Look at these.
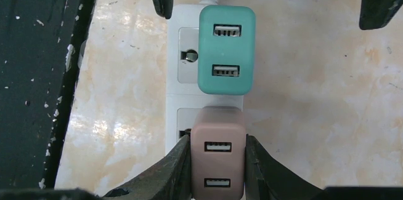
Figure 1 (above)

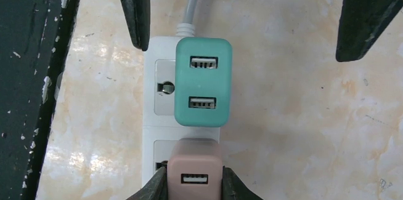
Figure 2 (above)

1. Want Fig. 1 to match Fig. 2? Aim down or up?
up
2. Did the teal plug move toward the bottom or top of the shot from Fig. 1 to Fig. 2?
bottom
